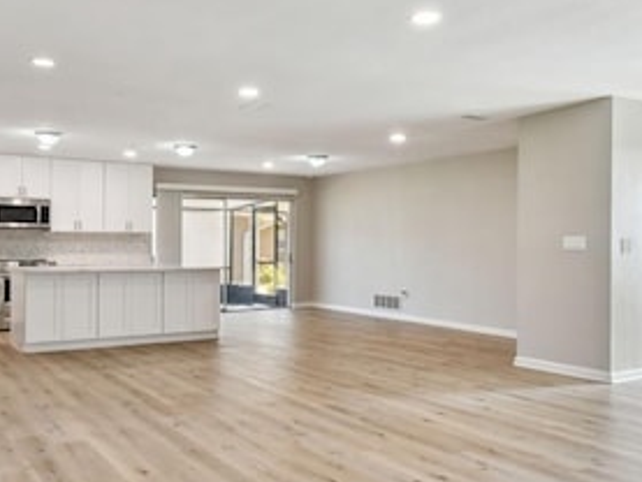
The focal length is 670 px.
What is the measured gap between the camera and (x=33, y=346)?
23.5ft

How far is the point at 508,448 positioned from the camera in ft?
13.4

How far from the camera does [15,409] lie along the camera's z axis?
4762mm

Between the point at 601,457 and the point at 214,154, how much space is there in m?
6.96

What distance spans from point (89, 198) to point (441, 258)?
17.8 feet

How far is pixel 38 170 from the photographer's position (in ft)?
31.2

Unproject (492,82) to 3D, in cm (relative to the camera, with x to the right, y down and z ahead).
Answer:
(137, -128, 550)

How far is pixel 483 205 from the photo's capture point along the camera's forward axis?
9646 mm

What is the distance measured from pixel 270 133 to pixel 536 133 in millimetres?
2970

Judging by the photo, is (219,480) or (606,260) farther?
(606,260)

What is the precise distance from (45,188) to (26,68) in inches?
200

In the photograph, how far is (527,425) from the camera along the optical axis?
4.63 meters

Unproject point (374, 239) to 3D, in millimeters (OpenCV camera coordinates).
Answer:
(875, -21, 11529)

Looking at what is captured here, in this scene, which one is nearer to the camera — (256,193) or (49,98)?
(49,98)

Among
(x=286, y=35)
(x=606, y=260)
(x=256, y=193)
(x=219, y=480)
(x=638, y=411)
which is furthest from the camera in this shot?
(x=256, y=193)

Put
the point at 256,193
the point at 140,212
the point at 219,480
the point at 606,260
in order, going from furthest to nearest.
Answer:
the point at 256,193
the point at 140,212
the point at 606,260
the point at 219,480

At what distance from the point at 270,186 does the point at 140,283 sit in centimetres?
496

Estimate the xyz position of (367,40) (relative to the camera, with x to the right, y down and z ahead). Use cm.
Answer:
(29, -130, 435)

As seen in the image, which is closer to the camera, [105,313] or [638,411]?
[638,411]

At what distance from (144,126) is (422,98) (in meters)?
3.10

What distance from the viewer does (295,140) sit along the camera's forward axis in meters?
8.46

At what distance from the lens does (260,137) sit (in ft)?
27.0

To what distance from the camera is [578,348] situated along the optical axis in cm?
632
